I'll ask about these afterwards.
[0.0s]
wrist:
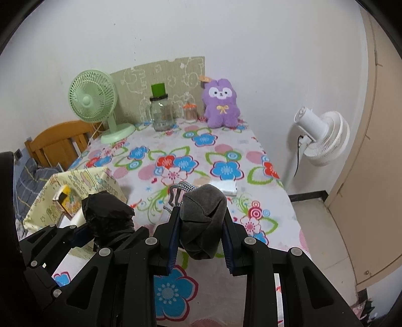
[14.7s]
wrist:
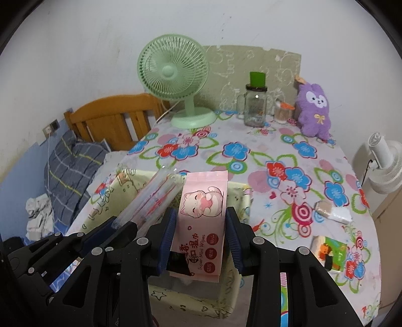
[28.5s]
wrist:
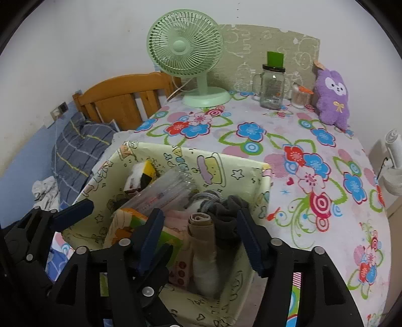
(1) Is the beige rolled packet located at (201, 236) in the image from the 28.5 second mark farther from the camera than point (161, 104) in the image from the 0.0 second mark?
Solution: nope
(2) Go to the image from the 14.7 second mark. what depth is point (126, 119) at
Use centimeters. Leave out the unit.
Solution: 76.9
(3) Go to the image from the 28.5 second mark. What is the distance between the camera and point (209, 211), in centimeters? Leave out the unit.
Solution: 15.9
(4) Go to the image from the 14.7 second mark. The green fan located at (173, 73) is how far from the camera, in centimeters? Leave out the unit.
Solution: 35.2
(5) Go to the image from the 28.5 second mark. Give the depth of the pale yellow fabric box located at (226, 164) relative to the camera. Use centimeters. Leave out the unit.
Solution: 16.3
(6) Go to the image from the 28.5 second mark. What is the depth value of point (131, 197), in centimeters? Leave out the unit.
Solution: 16.7
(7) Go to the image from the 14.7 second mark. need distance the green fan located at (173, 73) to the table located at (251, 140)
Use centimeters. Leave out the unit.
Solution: 29.3
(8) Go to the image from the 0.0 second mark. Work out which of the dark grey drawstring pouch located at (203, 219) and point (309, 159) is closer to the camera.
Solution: dark grey drawstring pouch located at (203, 219)
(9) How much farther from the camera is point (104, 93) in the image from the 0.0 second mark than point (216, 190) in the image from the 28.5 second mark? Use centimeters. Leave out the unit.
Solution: 21.7
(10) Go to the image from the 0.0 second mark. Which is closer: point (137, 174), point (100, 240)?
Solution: point (100, 240)
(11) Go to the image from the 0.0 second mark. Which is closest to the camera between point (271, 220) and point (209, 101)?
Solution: point (271, 220)
